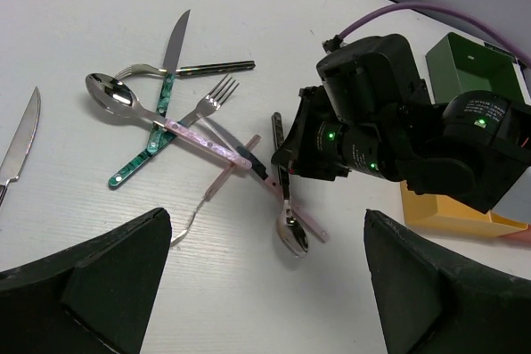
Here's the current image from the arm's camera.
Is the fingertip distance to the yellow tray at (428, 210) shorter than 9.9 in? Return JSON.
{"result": false}
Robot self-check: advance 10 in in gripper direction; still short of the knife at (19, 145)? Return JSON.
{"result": false}
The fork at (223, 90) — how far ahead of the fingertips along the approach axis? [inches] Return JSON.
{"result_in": 13}
